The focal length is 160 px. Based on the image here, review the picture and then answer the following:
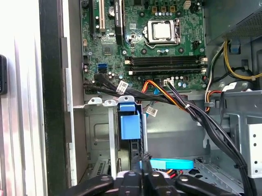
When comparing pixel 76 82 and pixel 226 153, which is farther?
pixel 76 82

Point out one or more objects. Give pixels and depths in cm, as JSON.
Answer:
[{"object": "blue-framed silver disk", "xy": [130, 128], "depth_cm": 17.7}]

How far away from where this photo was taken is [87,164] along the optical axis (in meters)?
0.31

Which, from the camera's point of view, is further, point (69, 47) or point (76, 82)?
point (76, 82)

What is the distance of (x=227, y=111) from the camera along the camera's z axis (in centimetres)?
26.8

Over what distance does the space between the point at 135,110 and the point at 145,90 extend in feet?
0.31

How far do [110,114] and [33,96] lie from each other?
0.23 m

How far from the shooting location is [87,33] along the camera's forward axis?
1.027 ft

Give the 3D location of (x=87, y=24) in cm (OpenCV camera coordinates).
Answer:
(-8.4, -14.7, 31.4)

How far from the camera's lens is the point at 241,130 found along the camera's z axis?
235 millimetres

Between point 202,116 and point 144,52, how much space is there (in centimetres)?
16.1

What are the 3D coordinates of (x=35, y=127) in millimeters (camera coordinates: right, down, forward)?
(-194, 56, 324)

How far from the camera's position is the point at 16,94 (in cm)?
32.2

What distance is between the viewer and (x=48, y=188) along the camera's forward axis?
0.507 ft

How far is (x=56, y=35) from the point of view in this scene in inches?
6.16

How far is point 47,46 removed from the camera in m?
0.16

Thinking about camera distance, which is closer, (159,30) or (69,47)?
(69,47)

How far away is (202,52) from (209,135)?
0.18 metres
